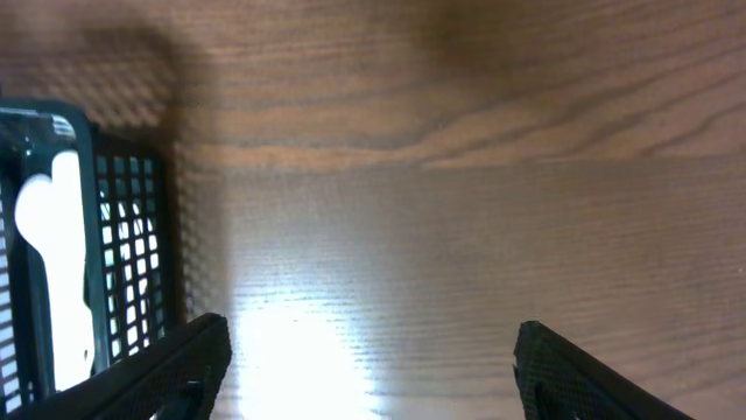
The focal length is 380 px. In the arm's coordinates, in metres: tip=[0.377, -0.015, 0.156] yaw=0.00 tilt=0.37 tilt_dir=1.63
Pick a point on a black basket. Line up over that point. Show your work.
Black basket: at (128, 219)
Spot straight below the gripper: (376, 246)
Error right in the picture ≈ -0.139 m
Error up in the picture ≈ 0.022 m
Picture right, in the arm's axes = (cos(yaw), sin(yaw)) = (cos(0.00), sin(0.00)) = (1.000, 0.000)
Picture up, in the arm's axes = (-sin(yaw), cos(yaw)) = (0.000, 1.000)
Move = error right × picture right + error up × picture up = -0.139 × (1.000, 0.000) + 0.022 × (0.000, 1.000) = (-0.139, 0.022) m
New position = tip + move = (0.377, -0.015) + (-0.139, 0.022) = (0.238, 0.007) m
Length of the move = √((-0.139)² + 0.022²) = 0.141 m
Already lined up (within 0.02 m)? 0.141 ≥ 0.02, so no
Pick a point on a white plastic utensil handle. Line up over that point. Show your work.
White plastic utensil handle: at (50, 200)
Spot straight below the gripper: (376, 246)
Error right in the picture ≈ -0.220 m
Error up in the picture ≈ 0.031 m
Picture right, in the arm's axes = (cos(yaw), sin(yaw)) = (cos(0.00), sin(0.00)) = (1.000, 0.000)
Picture up, in the arm's axes = (-sin(yaw), cos(yaw)) = (0.000, 1.000)
Move = error right × picture right + error up × picture up = -0.220 × (1.000, 0.000) + 0.031 × (0.000, 1.000) = (-0.220, 0.031) m
New position = tip + move = (0.377, -0.015) + (-0.220, 0.031) = (0.157, 0.016) m
Length of the move = √((-0.220)² + 0.031²) = 0.222 m
Already lined up (within 0.02 m)? 0.222 ≥ 0.02, so no
